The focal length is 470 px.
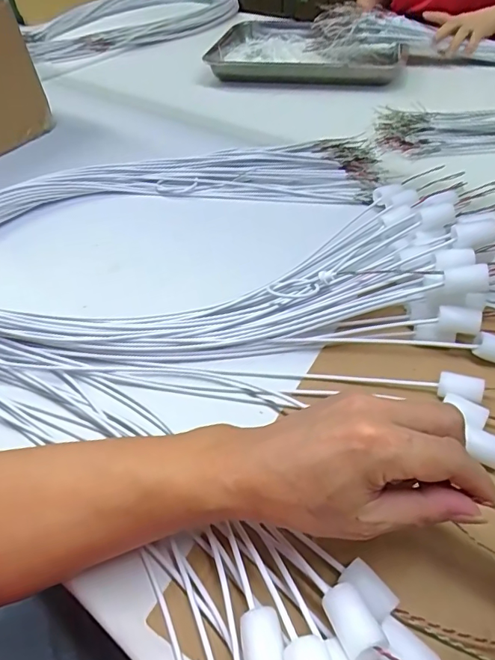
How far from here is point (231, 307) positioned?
0.466 m

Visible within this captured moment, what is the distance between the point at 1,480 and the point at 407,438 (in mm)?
238

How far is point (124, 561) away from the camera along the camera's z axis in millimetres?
318

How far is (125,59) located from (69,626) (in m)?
1.186

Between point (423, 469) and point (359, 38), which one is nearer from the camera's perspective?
point (423, 469)

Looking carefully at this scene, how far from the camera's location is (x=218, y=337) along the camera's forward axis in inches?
17.46

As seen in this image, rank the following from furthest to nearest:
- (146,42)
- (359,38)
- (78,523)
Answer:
1. (146,42)
2. (359,38)
3. (78,523)

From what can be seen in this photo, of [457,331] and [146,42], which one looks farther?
[146,42]

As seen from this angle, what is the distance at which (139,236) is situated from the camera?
0.676 m

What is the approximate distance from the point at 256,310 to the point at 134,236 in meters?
0.298

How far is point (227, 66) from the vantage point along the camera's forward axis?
0.921 meters

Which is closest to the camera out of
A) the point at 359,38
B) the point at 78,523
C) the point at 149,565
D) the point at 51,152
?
the point at 78,523

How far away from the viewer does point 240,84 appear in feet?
3.082

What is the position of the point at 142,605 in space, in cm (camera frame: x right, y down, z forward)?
(-6.7, 17.4, 30.1)

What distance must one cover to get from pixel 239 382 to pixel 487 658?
0.815 feet

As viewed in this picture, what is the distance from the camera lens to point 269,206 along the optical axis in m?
0.643

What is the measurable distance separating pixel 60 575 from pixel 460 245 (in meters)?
0.399

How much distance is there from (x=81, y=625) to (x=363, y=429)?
0.355 m

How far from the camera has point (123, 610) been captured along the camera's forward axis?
29.9 centimetres

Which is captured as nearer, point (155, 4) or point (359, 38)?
point (359, 38)

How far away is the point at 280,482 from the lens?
0.249 m

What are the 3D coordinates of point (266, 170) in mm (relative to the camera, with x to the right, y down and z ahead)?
(26, -219, 655)

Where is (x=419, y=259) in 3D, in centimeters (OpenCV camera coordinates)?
(15.8, -6.5, 43.5)
